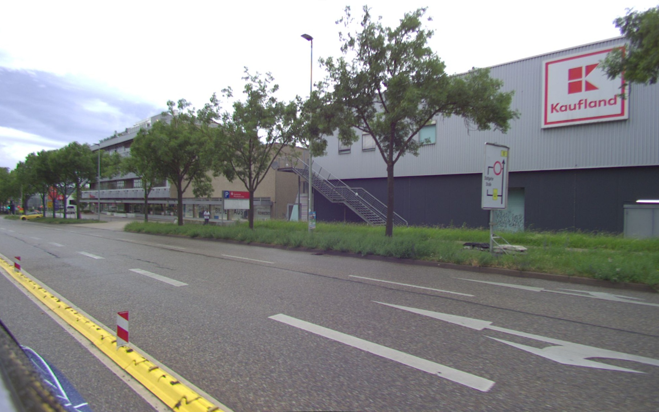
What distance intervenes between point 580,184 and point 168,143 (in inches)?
1100

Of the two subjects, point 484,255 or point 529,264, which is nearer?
point 529,264

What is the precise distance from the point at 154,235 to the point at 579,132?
90.2ft

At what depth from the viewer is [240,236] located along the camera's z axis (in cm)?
1734

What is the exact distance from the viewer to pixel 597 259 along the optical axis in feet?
27.6

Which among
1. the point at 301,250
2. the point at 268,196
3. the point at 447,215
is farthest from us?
the point at 268,196

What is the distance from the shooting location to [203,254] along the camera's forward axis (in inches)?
467

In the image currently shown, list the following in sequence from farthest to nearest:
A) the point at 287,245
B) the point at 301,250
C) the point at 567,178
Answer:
the point at 567,178 > the point at 287,245 > the point at 301,250

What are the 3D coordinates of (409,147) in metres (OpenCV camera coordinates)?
(3.71, -2.43, 14.83)

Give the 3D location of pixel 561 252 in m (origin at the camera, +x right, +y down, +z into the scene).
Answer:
(6.61, 1.28, 9.53)

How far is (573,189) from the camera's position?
792 inches

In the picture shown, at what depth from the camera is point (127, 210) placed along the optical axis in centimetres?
7534

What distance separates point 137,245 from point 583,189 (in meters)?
24.0

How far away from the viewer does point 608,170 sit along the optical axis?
62.6 feet

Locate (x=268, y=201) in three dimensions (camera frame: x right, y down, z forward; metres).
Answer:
(-6.79, -0.47, 41.61)

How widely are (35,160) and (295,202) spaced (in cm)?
4430

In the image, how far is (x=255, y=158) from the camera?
20.0 metres

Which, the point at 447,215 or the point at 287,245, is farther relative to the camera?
the point at 447,215

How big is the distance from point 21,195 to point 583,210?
9567 cm

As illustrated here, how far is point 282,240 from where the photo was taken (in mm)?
15347

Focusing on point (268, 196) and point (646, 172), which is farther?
point (268, 196)

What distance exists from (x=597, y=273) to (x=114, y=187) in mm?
90202

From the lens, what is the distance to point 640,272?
7319 millimetres
